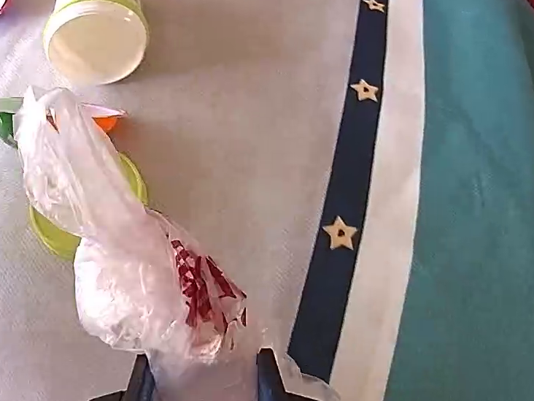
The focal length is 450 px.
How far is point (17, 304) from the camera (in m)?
0.191
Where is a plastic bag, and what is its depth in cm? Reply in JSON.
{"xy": [149, 291], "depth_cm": 10.9}
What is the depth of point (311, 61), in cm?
23.5
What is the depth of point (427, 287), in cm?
18.7
